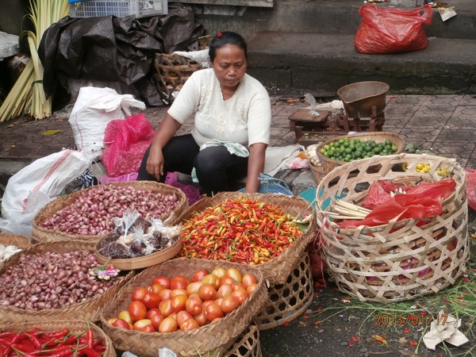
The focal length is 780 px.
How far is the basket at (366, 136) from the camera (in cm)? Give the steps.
Edges: (318, 159), (401, 135)
Actual span ≈ 36.4 cm
Apparent span = √((401 - 318)² + (159 - 135)²) = 86 px
Distance from the camera = focal length · actual span / apparent span = 780 · 36.4 / 86 = 330.1 cm
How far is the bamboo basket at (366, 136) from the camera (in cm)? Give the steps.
Edges: (318, 159), (401, 135)
Actual span ≈ 36.4 cm
Apparent span = √((401 - 318)² + (159 - 135)²) = 86 px
Distance from the camera = focal length · actual span / apparent span = 780 · 36.4 / 86 = 330.1 cm
